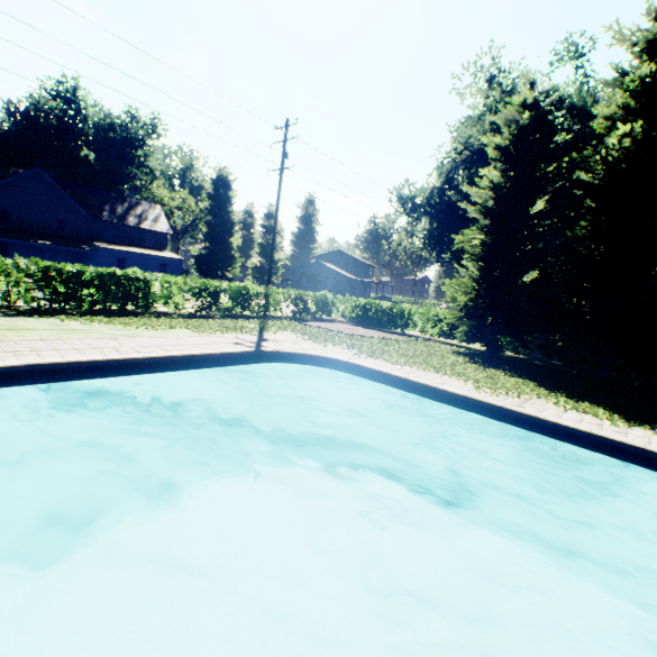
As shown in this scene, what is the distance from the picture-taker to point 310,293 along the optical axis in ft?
76.8

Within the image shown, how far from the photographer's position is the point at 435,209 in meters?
33.7

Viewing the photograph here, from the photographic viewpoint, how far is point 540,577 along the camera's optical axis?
6.77 metres

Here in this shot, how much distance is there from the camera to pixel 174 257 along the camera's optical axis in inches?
1877

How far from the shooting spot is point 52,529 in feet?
22.9

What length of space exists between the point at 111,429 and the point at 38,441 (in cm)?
132

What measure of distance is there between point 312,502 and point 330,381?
12.6 ft

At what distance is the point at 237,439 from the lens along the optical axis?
11.1 m

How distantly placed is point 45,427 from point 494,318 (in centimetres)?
1621

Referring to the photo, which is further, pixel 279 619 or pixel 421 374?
pixel 421 374

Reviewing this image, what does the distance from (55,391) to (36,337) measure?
2.82 metres

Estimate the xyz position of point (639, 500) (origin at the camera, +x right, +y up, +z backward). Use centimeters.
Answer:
(584, -321, -679)

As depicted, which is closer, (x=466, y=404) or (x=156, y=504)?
(x=156, y=504)

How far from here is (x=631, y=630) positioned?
5785 mm

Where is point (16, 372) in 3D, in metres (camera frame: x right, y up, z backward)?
(-5.85, -0.81, -6.84)

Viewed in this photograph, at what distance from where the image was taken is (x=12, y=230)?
126 ft

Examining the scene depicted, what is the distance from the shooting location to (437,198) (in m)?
33.8

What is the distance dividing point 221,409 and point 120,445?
8.76 ft

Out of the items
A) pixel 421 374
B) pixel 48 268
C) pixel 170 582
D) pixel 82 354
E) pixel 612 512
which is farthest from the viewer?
pixel 48 268

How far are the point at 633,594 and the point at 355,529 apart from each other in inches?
199

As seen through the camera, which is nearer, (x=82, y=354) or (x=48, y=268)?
(x=82, y=354)

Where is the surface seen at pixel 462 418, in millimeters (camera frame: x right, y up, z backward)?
(3325, -2216, -8956)

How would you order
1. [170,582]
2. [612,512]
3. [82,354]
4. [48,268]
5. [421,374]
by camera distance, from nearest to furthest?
[170,582]
[612,512]
[82,354]
[421,374]
[48,268]
